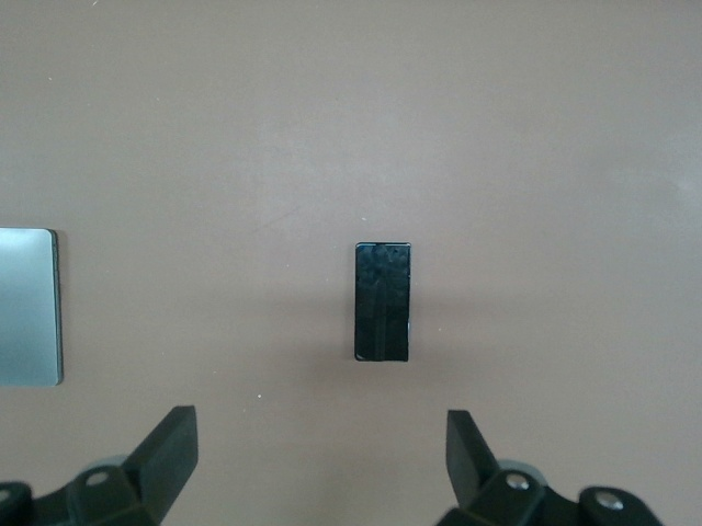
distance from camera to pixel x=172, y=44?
535 millimeters.
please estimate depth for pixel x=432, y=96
539 millimeters.
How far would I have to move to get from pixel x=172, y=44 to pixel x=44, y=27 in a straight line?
164 millimeters.
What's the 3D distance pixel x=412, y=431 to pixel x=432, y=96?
443 millimeters.
